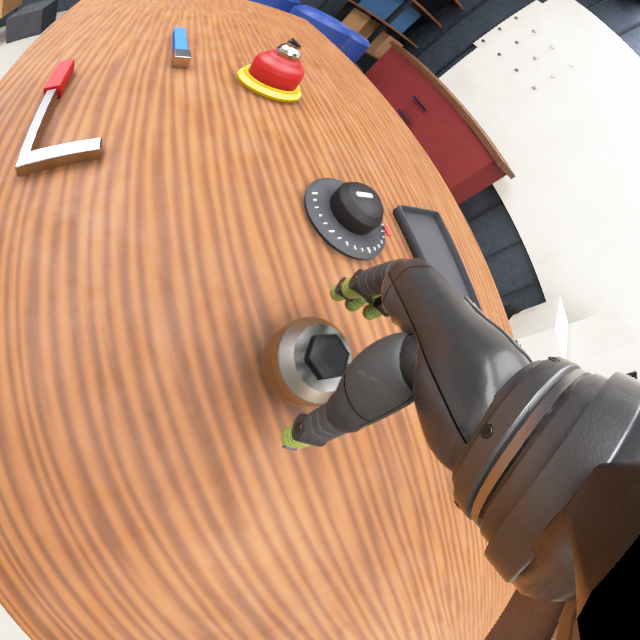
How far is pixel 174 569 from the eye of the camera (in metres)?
0.123

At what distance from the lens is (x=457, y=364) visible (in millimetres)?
73

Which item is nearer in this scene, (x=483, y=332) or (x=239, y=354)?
(x=483, y=332)

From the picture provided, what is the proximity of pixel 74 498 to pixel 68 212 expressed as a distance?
228mm

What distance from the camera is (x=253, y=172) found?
0.274 meters

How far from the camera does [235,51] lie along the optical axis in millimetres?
347

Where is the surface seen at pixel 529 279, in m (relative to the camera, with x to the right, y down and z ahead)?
(2.231, -0.431, 2.294)

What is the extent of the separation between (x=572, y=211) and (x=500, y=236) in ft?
2.952

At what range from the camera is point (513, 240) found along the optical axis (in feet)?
7.662

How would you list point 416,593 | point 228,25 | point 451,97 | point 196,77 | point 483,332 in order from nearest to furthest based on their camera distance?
point 483,332, point 416,593, point 196,77, point 228,25, point 451,97

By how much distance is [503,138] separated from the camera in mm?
1973

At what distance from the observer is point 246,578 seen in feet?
0.484

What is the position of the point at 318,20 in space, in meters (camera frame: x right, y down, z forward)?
(-0.010, -2.048, 1.053)

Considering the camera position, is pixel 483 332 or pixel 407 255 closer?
pixel 483 332

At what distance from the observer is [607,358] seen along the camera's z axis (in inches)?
35.12

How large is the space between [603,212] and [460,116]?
5.383ft

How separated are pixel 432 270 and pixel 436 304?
0.099 feet

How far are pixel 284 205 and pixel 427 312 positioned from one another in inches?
9.42

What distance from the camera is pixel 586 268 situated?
1.703 m

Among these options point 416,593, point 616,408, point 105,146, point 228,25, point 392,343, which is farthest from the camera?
point 228,25

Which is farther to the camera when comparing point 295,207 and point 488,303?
point 488,303

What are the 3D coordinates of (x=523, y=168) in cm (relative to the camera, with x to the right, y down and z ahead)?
(207.6, -154.5, 193.7)

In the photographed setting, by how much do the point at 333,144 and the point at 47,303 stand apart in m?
0.434
